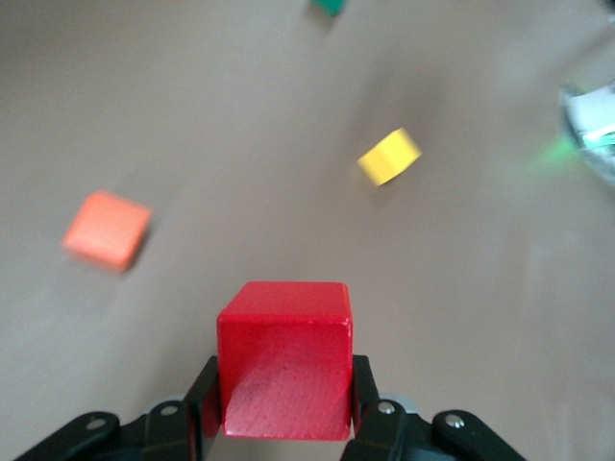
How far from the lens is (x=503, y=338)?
0.570 metres

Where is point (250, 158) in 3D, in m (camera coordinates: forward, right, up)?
(0.465, -0.075, 0.095)

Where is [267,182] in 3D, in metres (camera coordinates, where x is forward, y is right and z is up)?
(0.466, -0.054, 0.065)

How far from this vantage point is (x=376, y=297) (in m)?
0.488

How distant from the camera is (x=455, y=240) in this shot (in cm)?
58.4

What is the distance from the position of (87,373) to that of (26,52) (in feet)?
1.086

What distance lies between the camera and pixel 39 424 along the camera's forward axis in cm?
30.4

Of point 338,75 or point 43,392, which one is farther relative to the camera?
point 338,75

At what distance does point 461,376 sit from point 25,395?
1.625 ft

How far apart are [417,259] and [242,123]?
307 mm

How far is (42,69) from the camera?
0.385m

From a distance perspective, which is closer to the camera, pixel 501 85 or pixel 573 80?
pixel 501 85

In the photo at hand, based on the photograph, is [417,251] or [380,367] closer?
[380,367]

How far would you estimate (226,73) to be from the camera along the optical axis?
0.485 metres

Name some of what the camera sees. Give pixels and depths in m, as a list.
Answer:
- red block (282, 357): 0.134 m

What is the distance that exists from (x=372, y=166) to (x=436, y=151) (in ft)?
0.542

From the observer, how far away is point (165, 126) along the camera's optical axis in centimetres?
42.7

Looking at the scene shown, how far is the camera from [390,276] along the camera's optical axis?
508 mm
